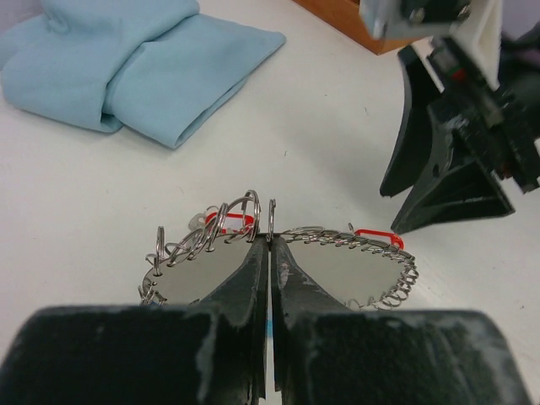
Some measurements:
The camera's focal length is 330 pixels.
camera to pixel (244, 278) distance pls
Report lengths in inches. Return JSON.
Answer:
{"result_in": 3.8}
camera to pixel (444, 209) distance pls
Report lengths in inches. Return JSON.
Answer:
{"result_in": 8.9}
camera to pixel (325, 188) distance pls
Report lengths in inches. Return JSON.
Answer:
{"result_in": 13.6}
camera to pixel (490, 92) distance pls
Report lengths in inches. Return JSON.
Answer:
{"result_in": 6.3}
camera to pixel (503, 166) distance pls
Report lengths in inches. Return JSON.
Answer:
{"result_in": 7.7}
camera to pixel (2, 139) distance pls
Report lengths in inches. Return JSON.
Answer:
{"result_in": 13.9}
